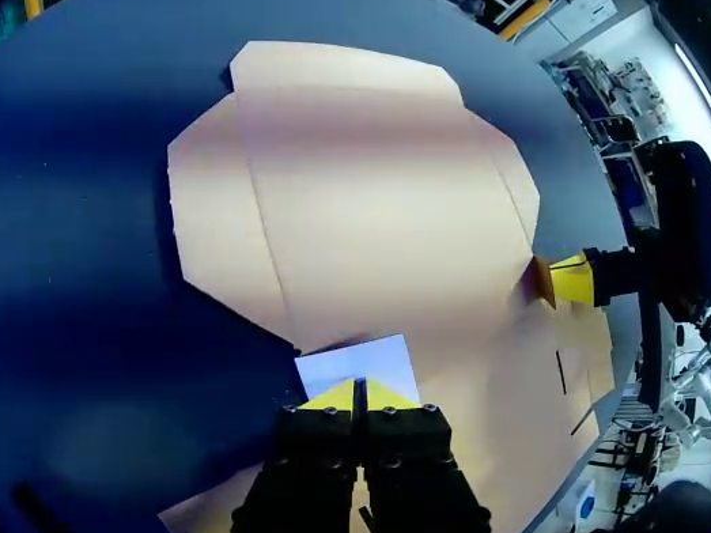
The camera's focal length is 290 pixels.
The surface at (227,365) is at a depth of 9.9 cm.
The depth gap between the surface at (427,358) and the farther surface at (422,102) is 4.7 cm.
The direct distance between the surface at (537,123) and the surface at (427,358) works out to 34.2 cm.
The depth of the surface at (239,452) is 9.1 cm.
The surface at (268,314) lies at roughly 10.7 cm from the camera.
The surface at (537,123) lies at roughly 28.4 cm from the camera.
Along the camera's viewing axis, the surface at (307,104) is 13.9 cm out.
